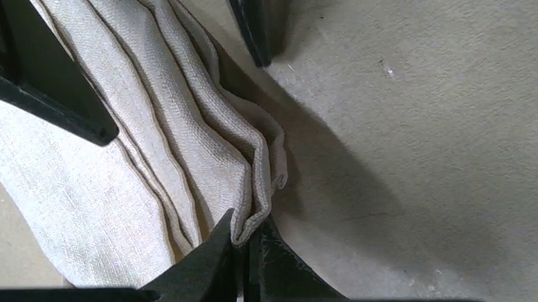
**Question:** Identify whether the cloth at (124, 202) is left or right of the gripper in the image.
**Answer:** left

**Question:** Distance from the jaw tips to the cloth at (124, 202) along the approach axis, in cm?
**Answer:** 2.7 cm

